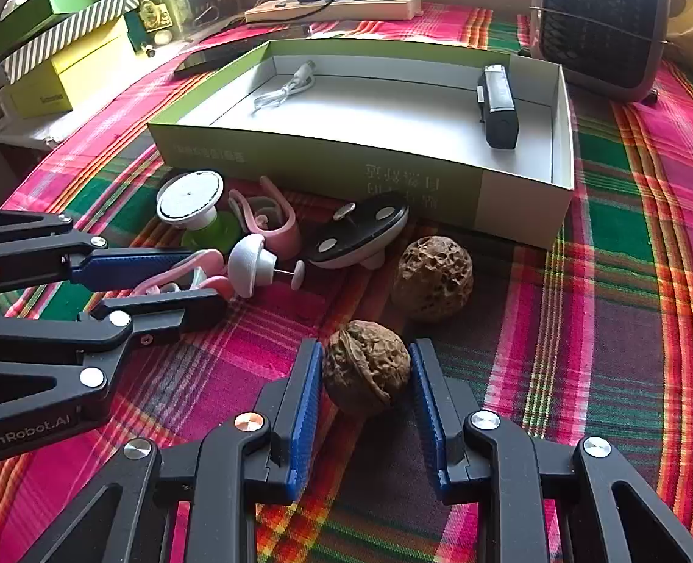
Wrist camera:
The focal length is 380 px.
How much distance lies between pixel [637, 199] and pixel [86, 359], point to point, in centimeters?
approx. 26.1 cm
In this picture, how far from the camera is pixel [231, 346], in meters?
approx. 0.144 m
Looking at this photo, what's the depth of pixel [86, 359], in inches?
approx. 3.6 in
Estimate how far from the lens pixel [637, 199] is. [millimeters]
approx. 160 mm
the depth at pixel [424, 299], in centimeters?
approx. 12.5 cm
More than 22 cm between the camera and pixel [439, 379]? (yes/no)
no
